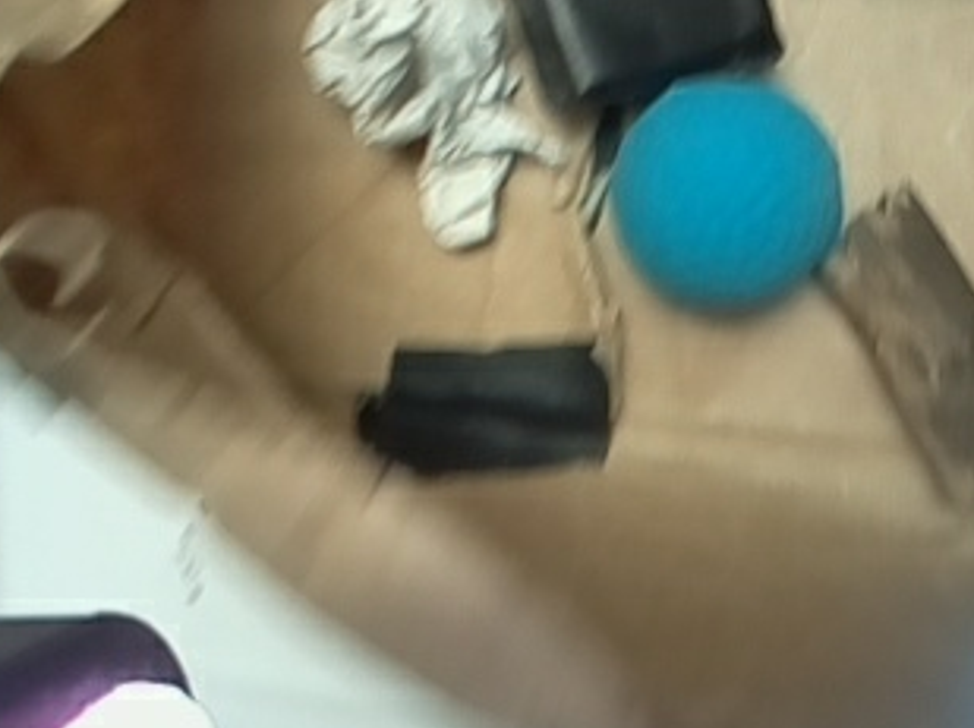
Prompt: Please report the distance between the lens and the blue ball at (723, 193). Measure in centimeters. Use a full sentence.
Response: Along the camera's viewing axis, the blue ball at (723, 193) is 17 centimeters out.

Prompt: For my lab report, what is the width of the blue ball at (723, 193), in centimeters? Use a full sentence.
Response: The blue ball at (723, 193) measures 4 centimeters across.

